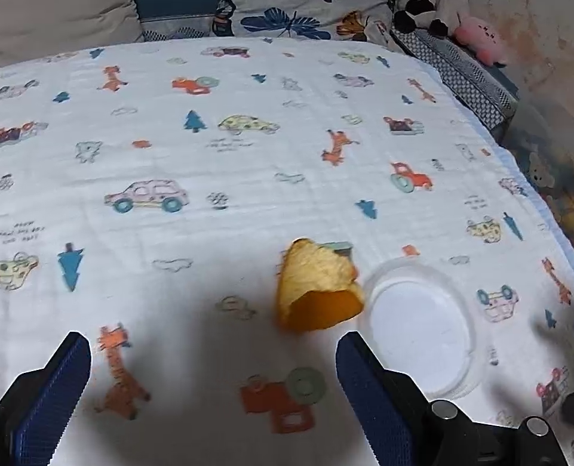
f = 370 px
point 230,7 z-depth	0.923 m
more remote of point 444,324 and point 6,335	Point 444,324
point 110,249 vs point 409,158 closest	Point 110,249
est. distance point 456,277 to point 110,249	0.239 m
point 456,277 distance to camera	0.254 m
